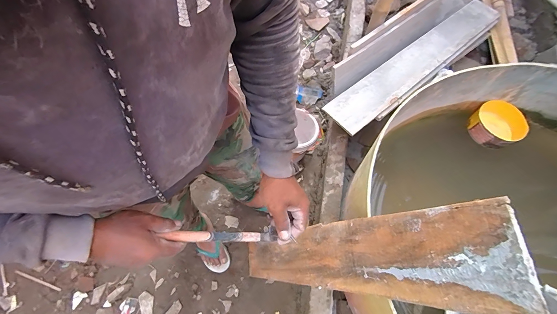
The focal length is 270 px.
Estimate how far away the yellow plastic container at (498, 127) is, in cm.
102.8
